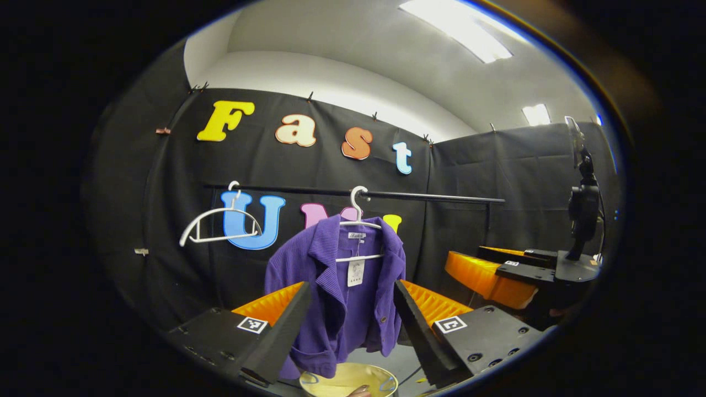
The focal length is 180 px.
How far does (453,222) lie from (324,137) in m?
0.97

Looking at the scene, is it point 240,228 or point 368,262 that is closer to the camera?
point 368,262

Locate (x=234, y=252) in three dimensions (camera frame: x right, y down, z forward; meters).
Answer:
(-0.555, 0.270, 0.666)

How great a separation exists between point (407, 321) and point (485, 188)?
1.10 meters

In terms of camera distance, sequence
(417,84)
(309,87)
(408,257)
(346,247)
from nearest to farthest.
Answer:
(346,247) < (408,257) < (309,87) < (417,84)

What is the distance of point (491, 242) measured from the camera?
73.9cm

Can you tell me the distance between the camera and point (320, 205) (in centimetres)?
87.2

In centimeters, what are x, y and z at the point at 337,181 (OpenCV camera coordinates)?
(-7.5, -12.6, 93.7)

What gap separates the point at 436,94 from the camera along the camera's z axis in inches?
69.92

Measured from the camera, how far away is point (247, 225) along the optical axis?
0.71 metres

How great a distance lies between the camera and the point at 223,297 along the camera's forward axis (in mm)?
595

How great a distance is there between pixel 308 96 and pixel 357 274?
1202 millimetres

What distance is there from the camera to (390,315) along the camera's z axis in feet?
1.28

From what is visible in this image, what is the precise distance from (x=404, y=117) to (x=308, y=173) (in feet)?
4.64

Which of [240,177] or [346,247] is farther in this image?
[240,177]

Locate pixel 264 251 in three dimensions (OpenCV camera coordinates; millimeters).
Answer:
(-409, 265, 723)

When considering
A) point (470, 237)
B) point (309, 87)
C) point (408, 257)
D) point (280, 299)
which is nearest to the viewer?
point (280, 299)

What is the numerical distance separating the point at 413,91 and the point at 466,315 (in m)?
2.52

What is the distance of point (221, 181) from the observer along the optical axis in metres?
0.68

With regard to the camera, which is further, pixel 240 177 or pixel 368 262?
pixel 240 177

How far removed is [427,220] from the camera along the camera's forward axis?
3.569 feet

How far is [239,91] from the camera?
0.74 m

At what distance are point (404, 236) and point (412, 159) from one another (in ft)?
1.90
